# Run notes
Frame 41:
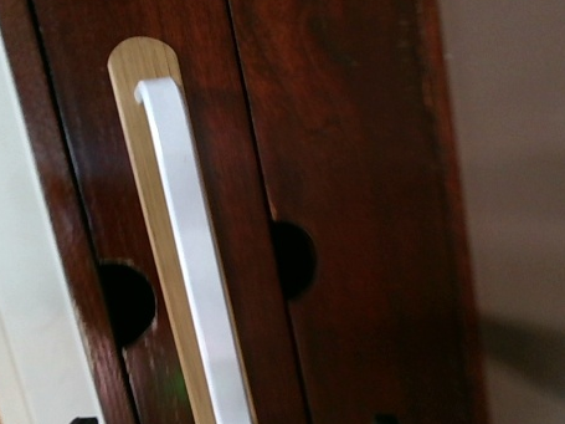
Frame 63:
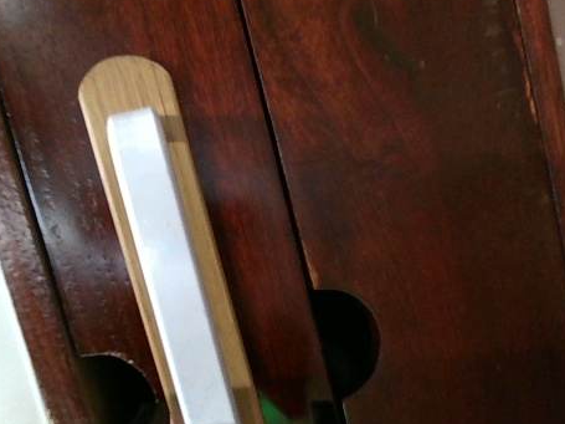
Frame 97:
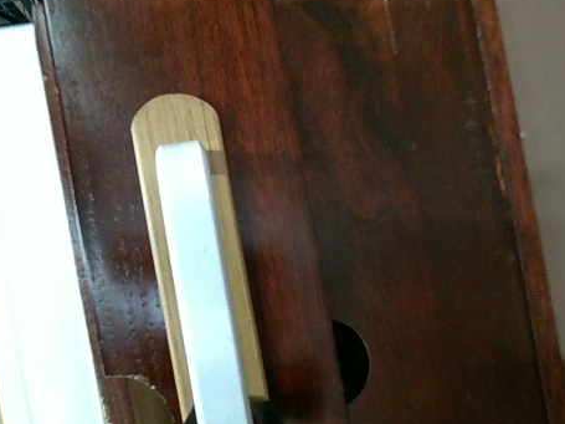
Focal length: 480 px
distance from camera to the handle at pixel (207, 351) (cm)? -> 13.5 cm
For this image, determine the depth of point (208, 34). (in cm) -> 17.6 cm
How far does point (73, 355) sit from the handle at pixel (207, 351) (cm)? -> 8.8 cm
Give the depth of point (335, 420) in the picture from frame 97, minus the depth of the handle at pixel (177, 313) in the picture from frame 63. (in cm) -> 4.2 cm
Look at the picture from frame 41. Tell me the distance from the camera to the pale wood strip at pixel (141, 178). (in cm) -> 20.3 cm
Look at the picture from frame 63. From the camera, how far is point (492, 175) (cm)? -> 17.2 cm
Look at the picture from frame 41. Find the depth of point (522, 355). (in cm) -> 24.3 cm
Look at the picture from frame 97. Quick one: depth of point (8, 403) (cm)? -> 18.7 cm
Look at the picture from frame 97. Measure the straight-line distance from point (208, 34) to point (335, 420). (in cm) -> 14.4 cm
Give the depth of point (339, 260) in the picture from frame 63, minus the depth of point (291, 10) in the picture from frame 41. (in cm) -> -5.9 cm
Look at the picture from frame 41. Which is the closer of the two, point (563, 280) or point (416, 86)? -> point (563, 280)
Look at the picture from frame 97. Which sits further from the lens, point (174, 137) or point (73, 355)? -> point (73, 355)
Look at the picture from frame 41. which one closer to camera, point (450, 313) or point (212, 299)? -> point (212, 299)
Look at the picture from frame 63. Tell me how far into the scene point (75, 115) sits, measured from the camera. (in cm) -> 14.8 cm
